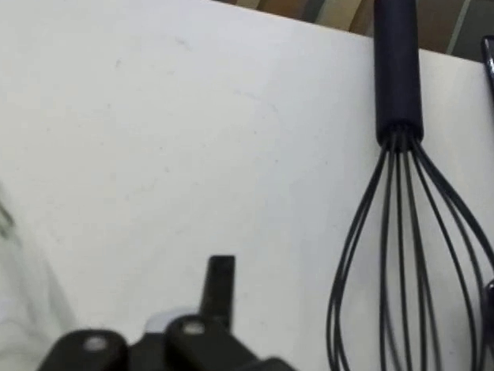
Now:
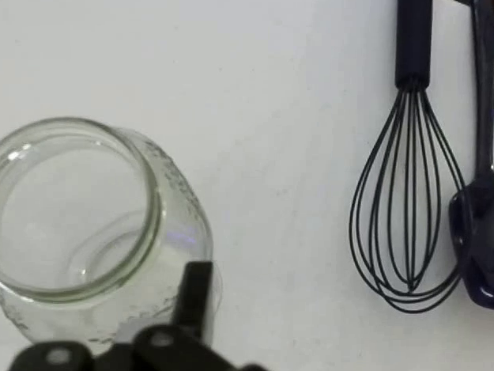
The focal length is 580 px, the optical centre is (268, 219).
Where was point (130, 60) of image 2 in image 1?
[40, 141]
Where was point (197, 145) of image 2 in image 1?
[111, 234]
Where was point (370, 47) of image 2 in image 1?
[347, 110]
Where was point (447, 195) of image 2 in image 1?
[475, 285]
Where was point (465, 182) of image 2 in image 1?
out of view
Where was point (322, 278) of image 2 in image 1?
out of view
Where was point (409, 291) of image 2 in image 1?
out of view
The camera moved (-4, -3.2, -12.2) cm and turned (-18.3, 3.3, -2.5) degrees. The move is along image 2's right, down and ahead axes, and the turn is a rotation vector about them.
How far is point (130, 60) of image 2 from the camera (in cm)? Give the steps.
Same point in image 1: (40, 141)
Lens distortion: small
With the camera's turn undone = (40, 141) rotated by (18.3, -3.3, 2.5) degrees = (-18, -81)
Disparity in x = -18 − 130 = -148 px
Pixels from centre = -18 − 268 = -286 px
Depth = (focal length × move right − pixels from centre × move ahead) ÷ disparity = (580 × (-4) − (-286) × (-12.2)) ÷ (-148) = (-2320 − 3489.2) ÷ (-148) = -5809.2 ÷ (-148) = 39.3 cm
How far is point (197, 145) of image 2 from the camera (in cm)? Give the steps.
Same point in image 1: (111, 234)
Lens distortion: small
With the camera's turn undone = (111, 234) rotated by (18.3, -3.3, 2.5) degrees = (70, 34)
Disparity in x = 70 − 197 = -127 px
Pixels from centre = 70 − 268 = -198 px
Depth = (focal length × move right − pixels from centre × move ahead) ÷ disparity = (580 × (-4) − (-198) × (-12.2)) ÷ (-127) = (-2320 − 2415.6) ÷ (-127) = -4735.6 ÷ (-127) = 37.3 cm
